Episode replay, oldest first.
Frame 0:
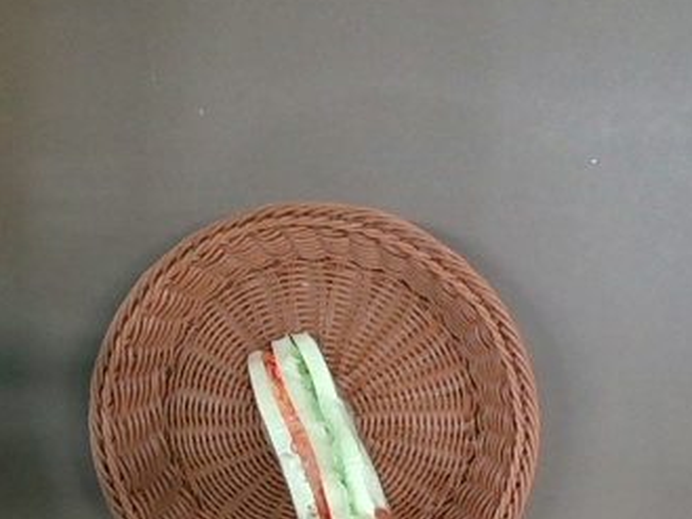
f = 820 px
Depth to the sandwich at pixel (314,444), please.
48.8 cm

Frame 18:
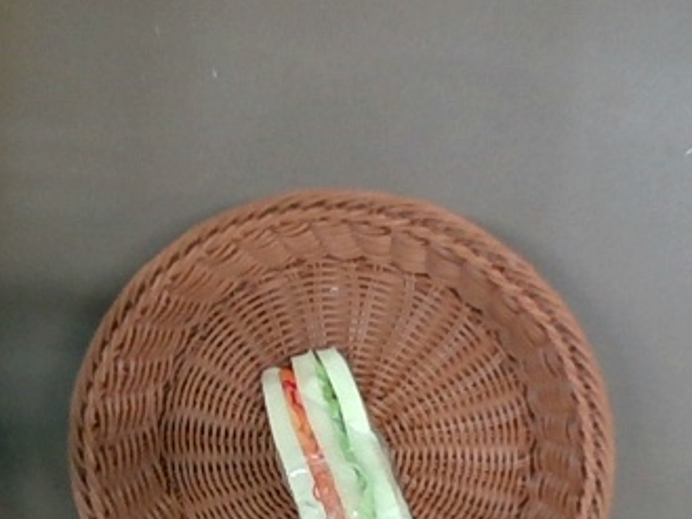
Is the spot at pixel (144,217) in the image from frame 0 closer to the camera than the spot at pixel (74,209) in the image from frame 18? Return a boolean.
False

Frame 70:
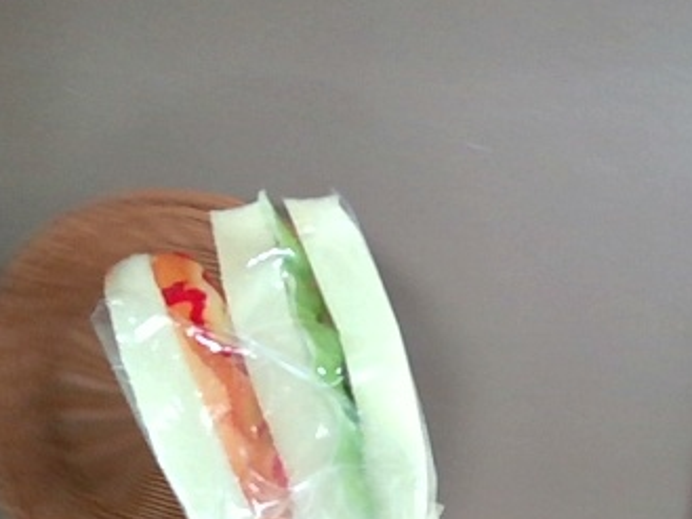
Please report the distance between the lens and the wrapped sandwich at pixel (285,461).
13.7 cm

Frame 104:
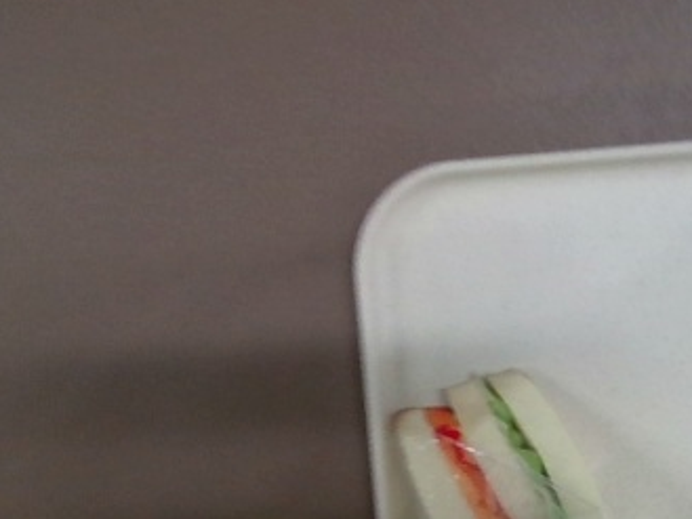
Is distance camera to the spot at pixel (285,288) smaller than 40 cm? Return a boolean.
True

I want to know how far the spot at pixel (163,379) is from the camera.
30.1 cm

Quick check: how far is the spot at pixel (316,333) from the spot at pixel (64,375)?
9.8 cm

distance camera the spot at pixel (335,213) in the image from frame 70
18.2 cm

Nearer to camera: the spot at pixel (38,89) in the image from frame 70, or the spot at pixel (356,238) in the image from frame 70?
The spot at pixel (356,238) in the image from frame 70

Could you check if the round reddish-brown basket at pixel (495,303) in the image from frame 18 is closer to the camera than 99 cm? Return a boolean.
True

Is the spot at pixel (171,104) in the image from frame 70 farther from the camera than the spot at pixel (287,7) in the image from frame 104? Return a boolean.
True

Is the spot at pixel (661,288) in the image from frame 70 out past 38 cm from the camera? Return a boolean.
True

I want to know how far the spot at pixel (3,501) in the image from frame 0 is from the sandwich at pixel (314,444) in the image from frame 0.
26.7 cm

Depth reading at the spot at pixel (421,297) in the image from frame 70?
54.8 cm

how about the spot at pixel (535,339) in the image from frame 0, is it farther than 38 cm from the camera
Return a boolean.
True

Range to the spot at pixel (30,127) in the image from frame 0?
58.6 cm

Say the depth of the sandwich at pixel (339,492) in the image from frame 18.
39.3 cm

